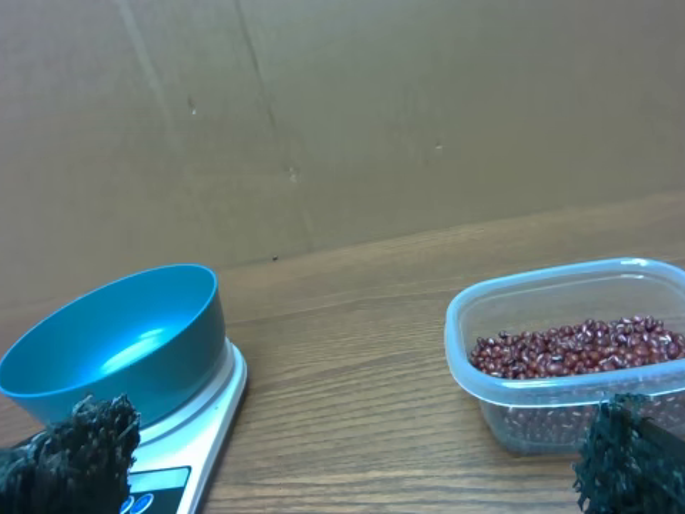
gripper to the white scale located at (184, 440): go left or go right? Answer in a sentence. To center on the white scale located at (184, 440), the arm must translate left.
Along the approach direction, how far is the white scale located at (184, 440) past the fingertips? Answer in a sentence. Along the tool axis, the white scale located at (184, 440) sits beyond the tool tip by 179 millimetres.
